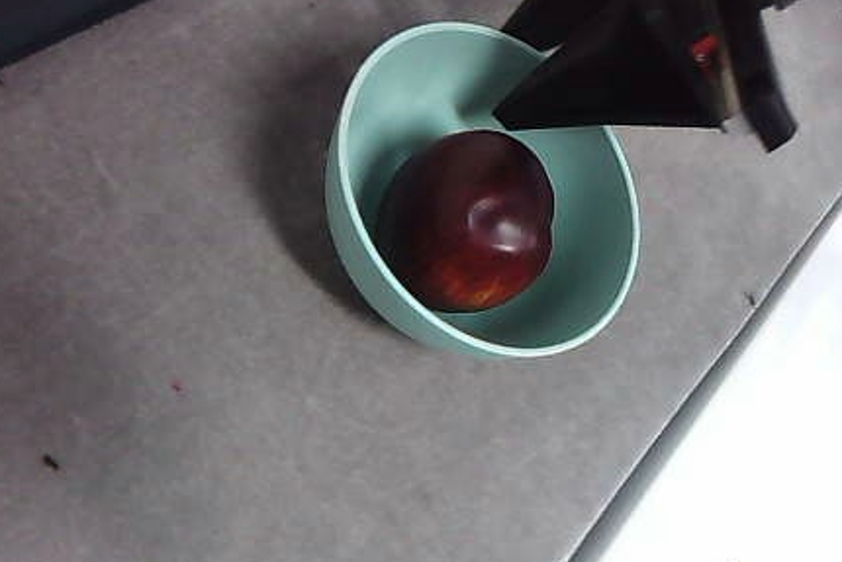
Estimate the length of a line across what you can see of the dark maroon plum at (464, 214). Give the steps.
Physical size ~ 5.8 cm
Edge pixels: (422, 150), (516, 292)
Size in the image = sqrt((516 - 422)**2 + (292 - 150)**2) = 170 px
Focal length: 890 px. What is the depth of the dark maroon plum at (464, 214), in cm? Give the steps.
Depth = focal length * physical size / size in the image = 890 * 5.8 / 170 = 30.4 cm
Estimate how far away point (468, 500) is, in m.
0.336
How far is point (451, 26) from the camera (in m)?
0.307
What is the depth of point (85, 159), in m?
0.291
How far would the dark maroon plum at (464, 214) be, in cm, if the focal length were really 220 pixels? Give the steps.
Depth = focal length * physical size / size in the image = 220 * 5.8 / 170 = 7.5 cm
